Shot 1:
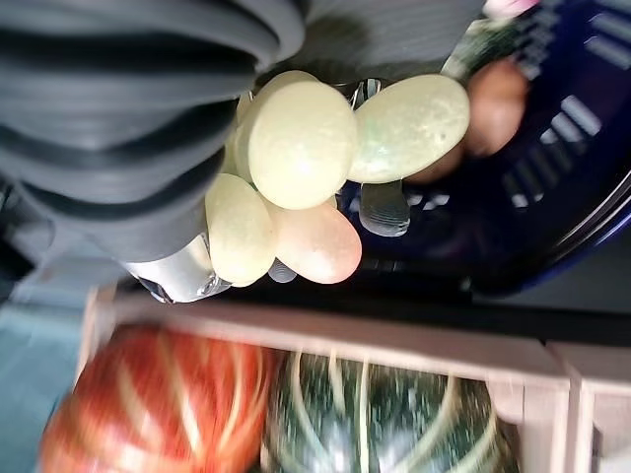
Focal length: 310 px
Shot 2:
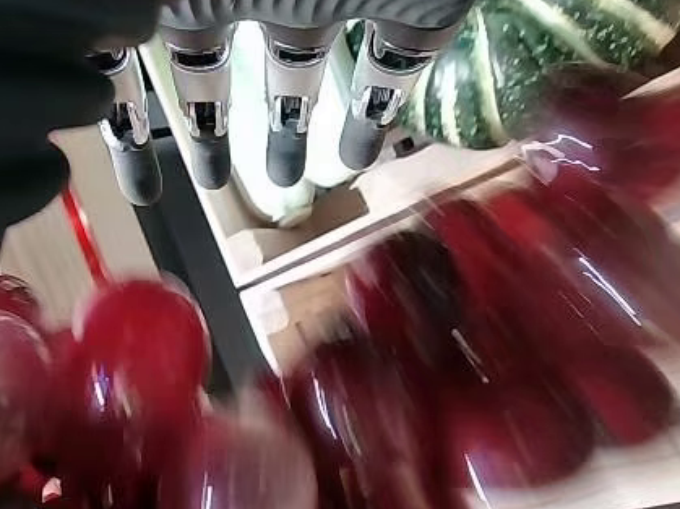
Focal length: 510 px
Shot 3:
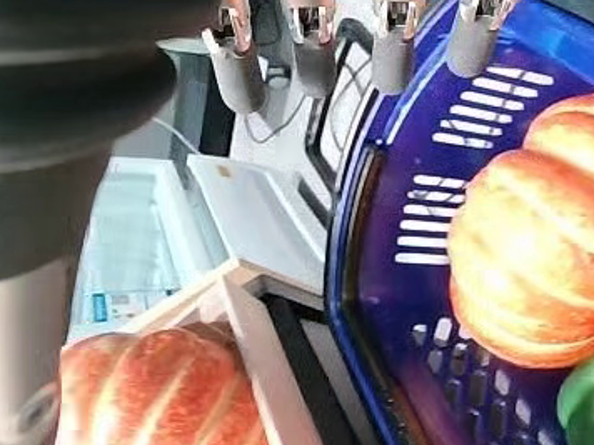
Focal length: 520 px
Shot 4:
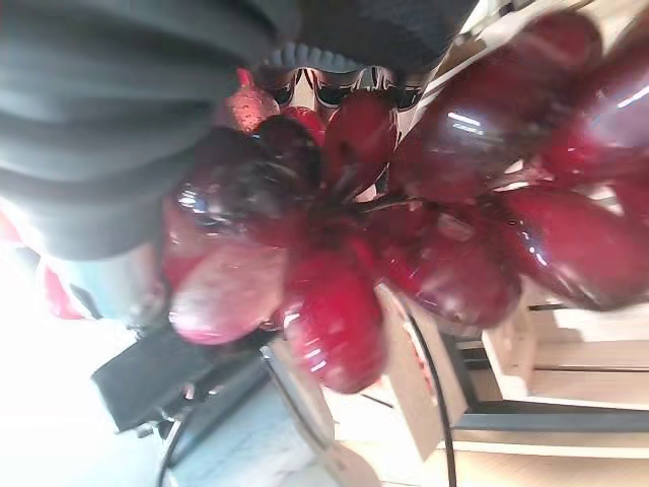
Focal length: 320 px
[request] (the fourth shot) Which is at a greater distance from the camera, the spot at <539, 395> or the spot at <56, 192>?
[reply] spot at <539, 395>
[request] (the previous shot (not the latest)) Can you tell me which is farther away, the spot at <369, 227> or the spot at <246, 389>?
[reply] spot at <369, 227>
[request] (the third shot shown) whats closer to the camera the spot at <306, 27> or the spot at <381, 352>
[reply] spot at <306, 27>
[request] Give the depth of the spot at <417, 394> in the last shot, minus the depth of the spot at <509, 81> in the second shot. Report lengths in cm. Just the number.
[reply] 10.3
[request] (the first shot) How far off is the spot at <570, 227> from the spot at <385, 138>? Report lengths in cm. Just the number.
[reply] 26.2
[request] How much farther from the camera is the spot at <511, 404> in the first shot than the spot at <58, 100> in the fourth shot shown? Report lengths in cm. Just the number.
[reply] 18.8
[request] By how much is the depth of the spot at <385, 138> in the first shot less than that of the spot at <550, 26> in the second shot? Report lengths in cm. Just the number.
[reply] 26.9
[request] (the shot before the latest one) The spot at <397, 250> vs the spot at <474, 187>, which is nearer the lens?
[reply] spot at <474, 187>
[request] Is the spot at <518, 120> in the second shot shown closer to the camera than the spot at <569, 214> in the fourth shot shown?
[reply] nope
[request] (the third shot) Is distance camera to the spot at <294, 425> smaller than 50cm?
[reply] yep
